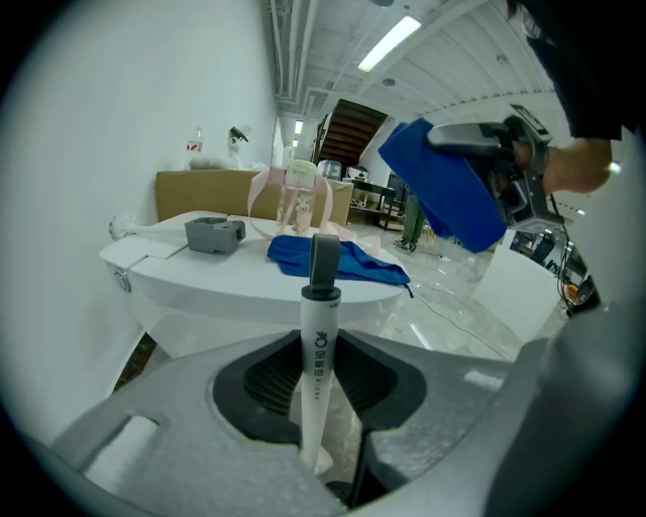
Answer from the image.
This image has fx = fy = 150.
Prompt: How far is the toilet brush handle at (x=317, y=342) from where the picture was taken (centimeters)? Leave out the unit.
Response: 9

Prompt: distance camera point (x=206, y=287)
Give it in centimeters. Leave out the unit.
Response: 17

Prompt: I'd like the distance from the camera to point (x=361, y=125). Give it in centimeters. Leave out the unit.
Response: 317

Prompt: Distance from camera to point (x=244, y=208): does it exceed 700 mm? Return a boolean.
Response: false

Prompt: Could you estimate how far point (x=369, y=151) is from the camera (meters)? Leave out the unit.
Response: 3.69

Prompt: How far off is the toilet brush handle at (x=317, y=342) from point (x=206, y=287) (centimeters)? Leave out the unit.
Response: 17

